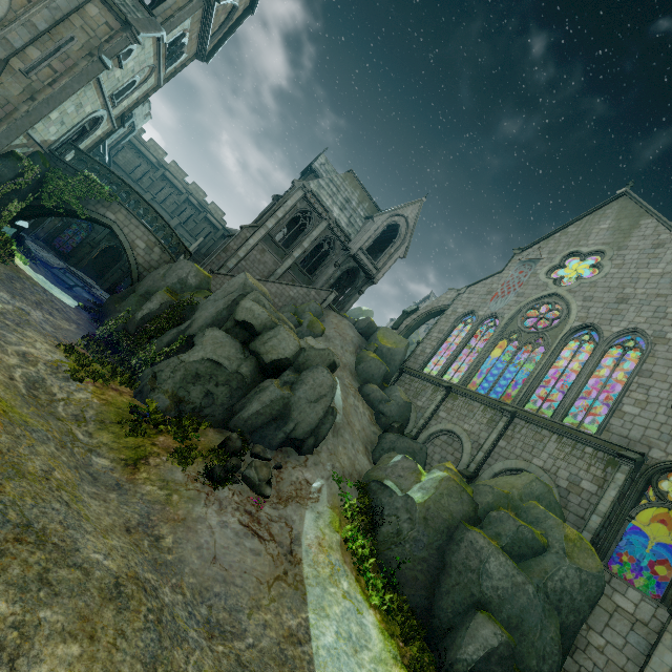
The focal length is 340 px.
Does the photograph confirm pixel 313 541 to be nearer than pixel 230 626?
No

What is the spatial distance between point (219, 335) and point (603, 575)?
17458 millimetres

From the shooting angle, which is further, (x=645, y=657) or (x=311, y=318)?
(x=311, y=318)

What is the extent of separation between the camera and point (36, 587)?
15.8 feet

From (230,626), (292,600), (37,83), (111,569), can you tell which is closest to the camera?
(111,569)

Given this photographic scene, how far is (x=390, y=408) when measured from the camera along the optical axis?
76.3ft

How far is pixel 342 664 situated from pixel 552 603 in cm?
759

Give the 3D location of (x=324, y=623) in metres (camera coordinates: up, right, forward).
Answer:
(-7.81, -0.30, 9.14)

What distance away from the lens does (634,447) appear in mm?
14961

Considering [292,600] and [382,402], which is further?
[382,402]

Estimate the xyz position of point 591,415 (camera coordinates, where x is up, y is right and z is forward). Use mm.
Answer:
(-9017, 29082, 38219)

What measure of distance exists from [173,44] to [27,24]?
8.53 metres

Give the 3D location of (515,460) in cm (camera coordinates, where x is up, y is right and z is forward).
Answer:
(-649, 934, 1753)

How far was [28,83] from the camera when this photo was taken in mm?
16250

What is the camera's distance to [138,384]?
14.4m

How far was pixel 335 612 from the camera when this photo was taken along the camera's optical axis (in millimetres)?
9688

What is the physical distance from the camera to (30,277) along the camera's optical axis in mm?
18297

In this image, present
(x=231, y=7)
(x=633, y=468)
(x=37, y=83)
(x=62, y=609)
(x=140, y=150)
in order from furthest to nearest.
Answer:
(x=140, y=150) > (x=231, y=7) > (x=37, y=83) > (x=633, y=468) > (x=62, y=609)

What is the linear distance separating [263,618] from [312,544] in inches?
133

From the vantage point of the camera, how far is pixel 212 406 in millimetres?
14969

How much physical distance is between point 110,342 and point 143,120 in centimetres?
2753

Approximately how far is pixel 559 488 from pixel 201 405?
16785mm

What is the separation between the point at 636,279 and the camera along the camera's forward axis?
66.5 ft
